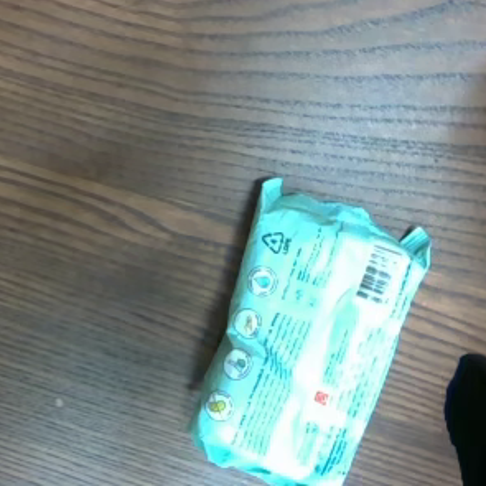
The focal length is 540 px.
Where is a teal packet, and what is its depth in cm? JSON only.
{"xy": [330, 279], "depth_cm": 22.5}
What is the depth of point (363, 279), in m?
0.225
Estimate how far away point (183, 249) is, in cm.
25.3
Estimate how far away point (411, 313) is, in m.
0.248
